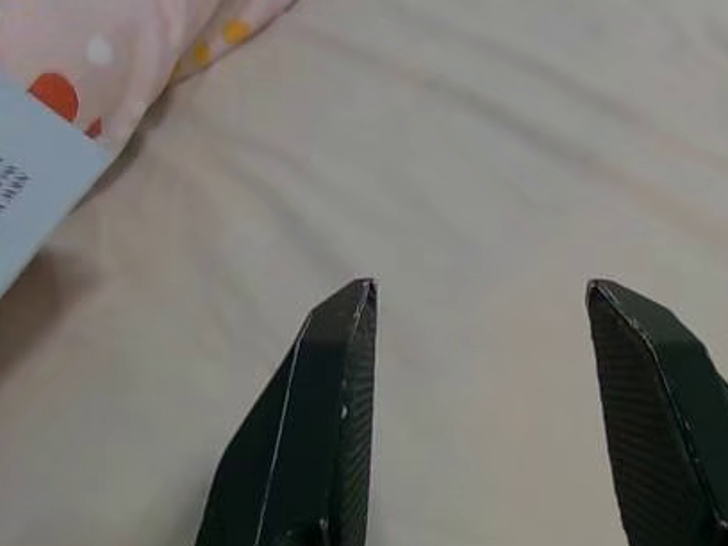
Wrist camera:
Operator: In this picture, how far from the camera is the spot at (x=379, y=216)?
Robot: 31.4 centimetres
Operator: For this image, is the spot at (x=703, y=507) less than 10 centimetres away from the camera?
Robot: yes
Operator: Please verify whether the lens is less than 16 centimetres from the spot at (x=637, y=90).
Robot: no
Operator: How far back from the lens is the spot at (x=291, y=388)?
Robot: 8.5 centimetres
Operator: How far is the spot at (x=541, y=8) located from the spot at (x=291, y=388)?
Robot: 41.5 centimetres
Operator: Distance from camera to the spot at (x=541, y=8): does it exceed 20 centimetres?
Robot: yes
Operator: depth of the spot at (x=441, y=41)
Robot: 41.0 centimetres
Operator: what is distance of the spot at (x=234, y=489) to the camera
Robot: 7.5 centimetres
